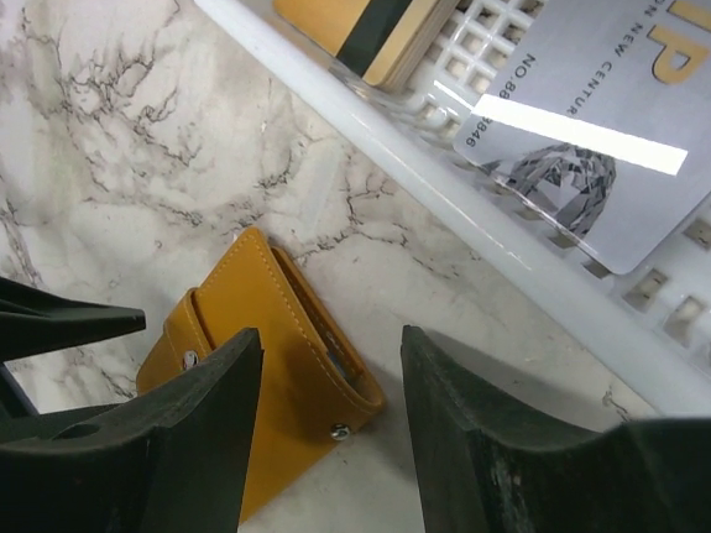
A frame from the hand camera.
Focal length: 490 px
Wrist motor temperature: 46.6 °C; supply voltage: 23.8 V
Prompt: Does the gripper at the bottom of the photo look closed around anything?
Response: No, its two black fingers look open, with nothing clearly gripped between them.

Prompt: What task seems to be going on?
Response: Probably handling cards and a small leather-like holder

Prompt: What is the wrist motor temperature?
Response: The wrist motor temperature is 46.6 °C.

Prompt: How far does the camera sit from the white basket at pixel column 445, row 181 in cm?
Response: 10.2

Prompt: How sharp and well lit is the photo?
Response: Fairly well lit, slightly soft

